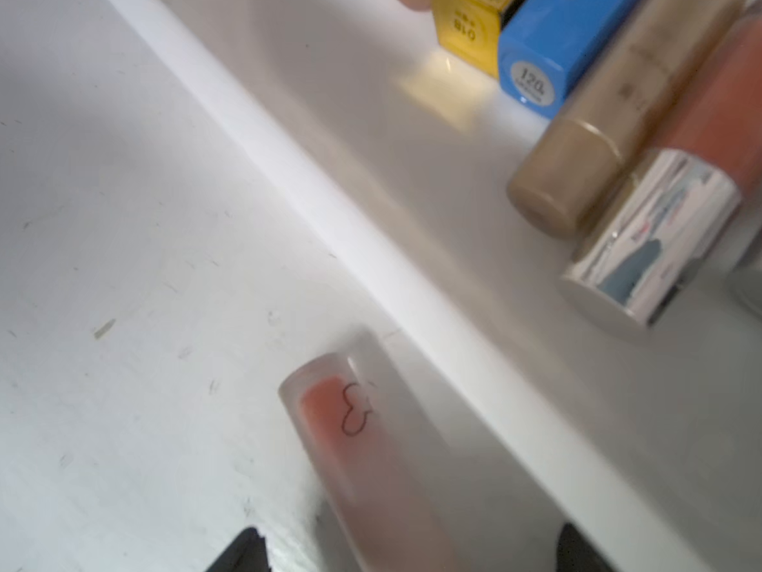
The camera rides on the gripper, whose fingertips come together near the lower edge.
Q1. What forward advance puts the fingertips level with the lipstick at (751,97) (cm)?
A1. 3cm ahead.

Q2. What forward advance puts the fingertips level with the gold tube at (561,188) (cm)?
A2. 3cm ahead.

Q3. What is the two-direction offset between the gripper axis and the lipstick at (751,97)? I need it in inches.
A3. The sideways and vertical offset from the gripper's axis to the lipstick at (751,97) is 3in to the right and 3in up.

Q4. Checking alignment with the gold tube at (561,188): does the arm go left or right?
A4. Right.

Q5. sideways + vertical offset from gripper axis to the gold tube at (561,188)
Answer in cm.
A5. The gripper should go 3cm to the right and 7cm up.

